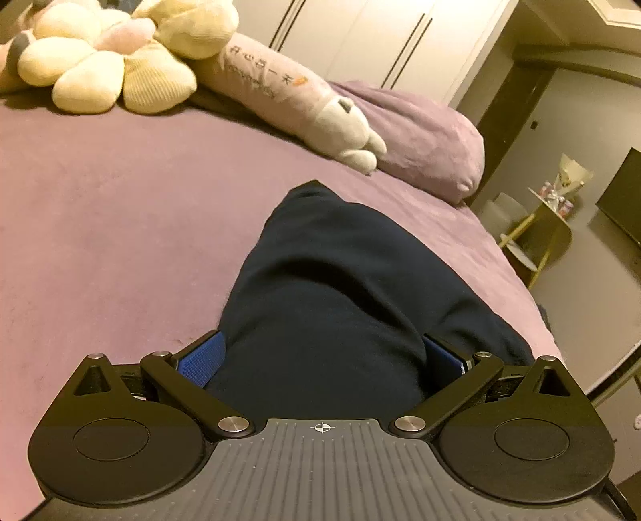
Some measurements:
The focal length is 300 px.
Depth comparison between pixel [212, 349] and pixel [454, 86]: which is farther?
Pixel [454, 86]
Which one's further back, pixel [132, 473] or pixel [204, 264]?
Pixel [204, 264]
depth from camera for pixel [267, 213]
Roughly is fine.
342 mm
